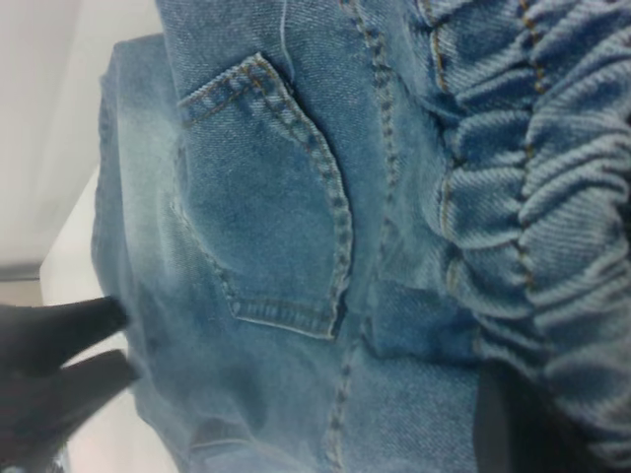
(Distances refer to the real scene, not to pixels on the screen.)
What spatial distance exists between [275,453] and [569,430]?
190 mm

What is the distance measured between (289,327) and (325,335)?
0.03 metres

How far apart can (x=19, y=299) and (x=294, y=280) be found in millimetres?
989

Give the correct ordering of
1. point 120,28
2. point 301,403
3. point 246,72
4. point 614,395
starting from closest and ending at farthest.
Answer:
1. point 614,395
2. point 246,72
3. point 301,403
4. point 120,28

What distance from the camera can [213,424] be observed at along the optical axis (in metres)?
0.34

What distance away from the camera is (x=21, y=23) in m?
0.46

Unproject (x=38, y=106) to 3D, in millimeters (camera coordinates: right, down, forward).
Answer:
(-262, -131, 585)

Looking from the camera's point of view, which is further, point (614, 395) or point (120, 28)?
point (120, 28)

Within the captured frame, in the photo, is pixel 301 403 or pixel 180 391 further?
pixel 180 391

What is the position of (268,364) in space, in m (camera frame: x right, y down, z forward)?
(-0.021, 0.060, 0.294)

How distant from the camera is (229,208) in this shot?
0.27 meters

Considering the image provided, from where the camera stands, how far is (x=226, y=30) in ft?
0.70

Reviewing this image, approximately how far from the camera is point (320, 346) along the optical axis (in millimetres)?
253

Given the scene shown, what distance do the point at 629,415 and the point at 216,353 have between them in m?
0.26

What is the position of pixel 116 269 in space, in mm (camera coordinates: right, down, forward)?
(-149, 21, 465)

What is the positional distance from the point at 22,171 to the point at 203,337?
49.5 cm

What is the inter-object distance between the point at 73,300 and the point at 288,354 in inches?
23.63

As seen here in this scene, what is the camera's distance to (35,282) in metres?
1.12

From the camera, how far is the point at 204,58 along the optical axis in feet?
0.73

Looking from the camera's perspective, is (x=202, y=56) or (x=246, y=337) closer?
(x=202, y=56)

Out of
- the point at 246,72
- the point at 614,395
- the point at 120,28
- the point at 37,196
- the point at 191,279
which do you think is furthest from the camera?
the point at 37,196

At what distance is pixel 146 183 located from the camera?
1.162 feet

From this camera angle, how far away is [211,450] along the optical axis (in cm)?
34.0
